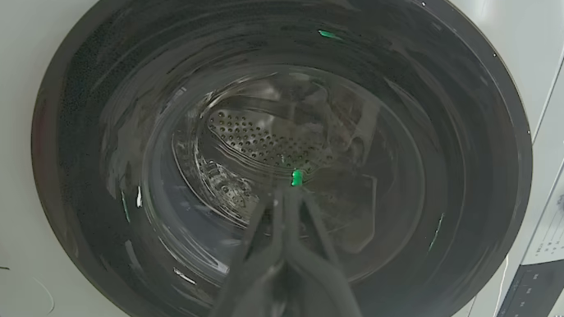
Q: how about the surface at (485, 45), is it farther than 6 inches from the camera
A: yes
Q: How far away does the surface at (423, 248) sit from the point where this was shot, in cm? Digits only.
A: 44.8
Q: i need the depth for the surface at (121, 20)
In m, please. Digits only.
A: 0.332
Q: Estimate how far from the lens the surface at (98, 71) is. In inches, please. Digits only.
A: 14.2
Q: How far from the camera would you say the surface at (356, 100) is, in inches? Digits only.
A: 15.6
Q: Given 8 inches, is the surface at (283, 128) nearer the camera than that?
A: no
